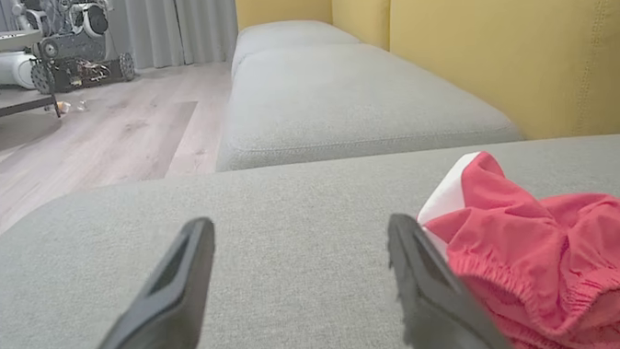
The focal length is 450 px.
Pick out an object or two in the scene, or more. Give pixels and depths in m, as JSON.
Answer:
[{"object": "garment", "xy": [593, 273], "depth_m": 0.261}]

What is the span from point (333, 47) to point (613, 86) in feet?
3.39

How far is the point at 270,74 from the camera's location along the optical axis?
1.23 metres

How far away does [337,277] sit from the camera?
351mm

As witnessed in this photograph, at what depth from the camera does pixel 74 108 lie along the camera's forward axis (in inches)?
101.19

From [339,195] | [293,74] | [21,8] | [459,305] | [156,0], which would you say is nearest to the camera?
[459,305]

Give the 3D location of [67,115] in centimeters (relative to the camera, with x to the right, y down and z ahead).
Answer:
(-132.3, -32.2, 242.1)

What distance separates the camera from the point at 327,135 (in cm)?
79.9

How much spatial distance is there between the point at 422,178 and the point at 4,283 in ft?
1.41

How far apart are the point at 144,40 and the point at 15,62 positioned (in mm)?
992

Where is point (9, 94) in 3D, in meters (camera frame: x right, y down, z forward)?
(-2.100, -0.562, 3.075)

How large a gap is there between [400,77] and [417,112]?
28.4 centimetres

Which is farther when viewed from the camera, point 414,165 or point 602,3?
point 602,3

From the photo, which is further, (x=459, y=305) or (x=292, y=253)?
(x=292, y=253)

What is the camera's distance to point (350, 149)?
31.48 inches

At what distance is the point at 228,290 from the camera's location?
347mm

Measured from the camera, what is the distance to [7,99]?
292.0 cm

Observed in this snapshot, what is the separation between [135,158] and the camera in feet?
5.80
